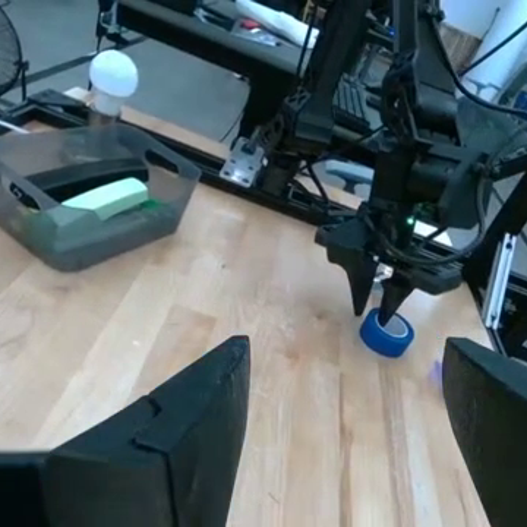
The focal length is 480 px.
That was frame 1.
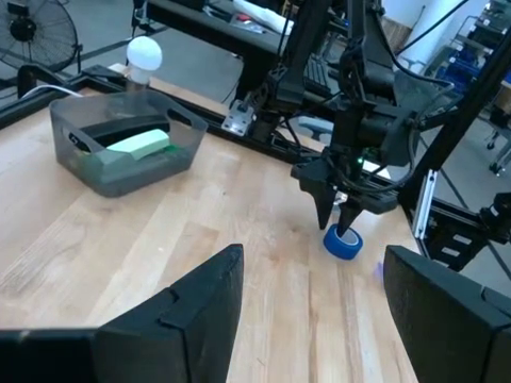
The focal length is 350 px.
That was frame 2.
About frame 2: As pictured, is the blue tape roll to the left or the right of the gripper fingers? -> right
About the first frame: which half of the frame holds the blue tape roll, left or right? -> right
